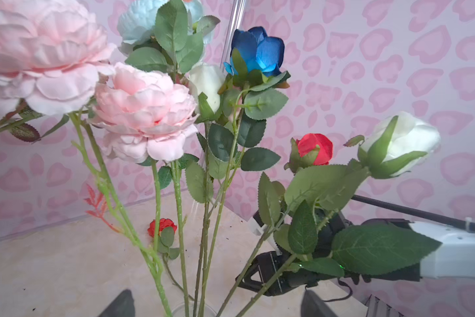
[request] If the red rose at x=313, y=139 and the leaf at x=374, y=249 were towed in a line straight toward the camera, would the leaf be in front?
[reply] yes
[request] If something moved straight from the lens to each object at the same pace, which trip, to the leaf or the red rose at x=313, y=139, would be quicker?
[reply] the leaf
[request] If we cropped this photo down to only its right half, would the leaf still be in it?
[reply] yes
